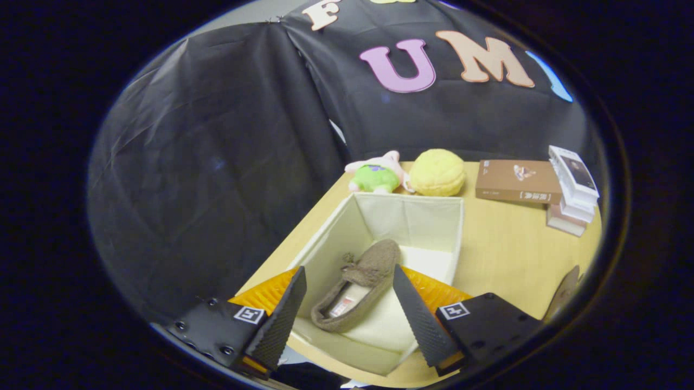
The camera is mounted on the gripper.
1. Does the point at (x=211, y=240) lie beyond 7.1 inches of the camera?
Yes
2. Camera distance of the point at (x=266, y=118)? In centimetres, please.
58.9 centimetres
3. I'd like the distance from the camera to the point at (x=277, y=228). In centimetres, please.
65.5 centimetres
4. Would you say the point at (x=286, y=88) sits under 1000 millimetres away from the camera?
Yes
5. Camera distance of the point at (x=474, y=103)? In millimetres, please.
482 millimetres
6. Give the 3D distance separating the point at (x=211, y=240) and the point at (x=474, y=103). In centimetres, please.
113.2 centimetres
